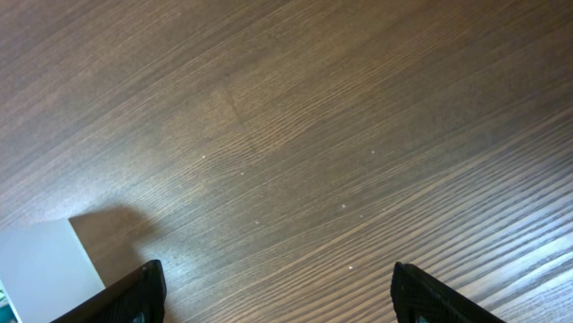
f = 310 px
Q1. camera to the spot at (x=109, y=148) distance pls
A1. 38.2 cm.

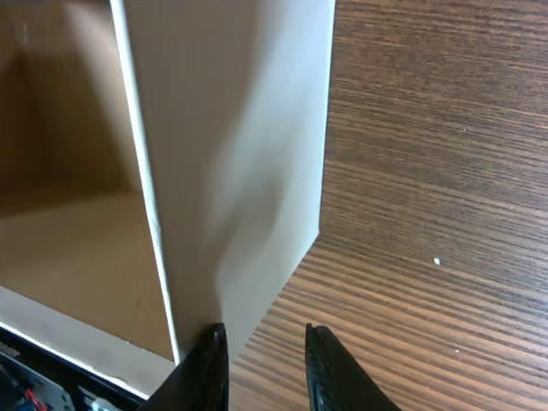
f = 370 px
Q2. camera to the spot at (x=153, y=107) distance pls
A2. 6.5 cm.

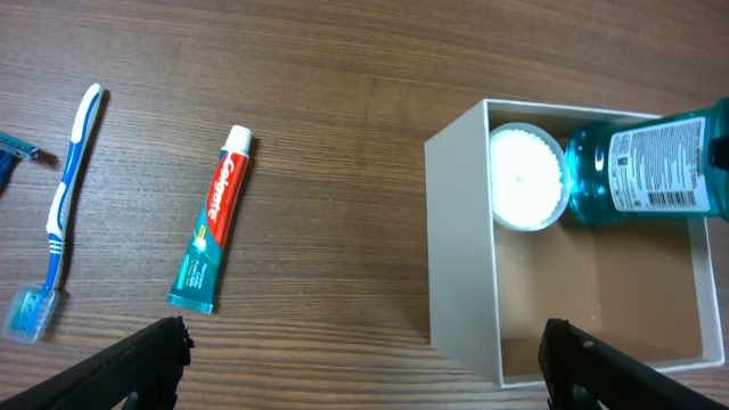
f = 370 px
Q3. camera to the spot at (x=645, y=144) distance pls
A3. 22.9 cm.

